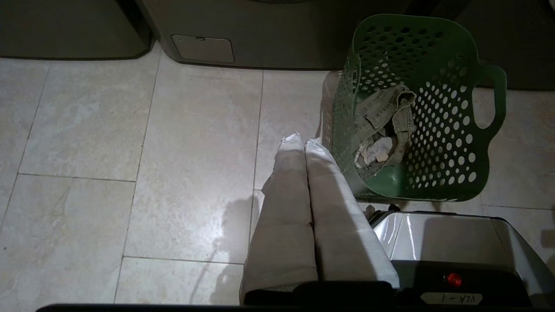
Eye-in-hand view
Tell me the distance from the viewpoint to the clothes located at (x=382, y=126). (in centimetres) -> About 81.5 cm from the camera.
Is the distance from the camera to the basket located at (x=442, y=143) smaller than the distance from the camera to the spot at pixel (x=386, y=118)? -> yes
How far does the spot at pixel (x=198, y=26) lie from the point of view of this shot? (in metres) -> The spot at pixel (x=198, y=26) sits about 0.748 m away.
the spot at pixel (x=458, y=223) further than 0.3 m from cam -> yes
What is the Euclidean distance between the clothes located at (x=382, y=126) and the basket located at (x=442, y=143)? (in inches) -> Around 6.7 in.
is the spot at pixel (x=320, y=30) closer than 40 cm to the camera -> no
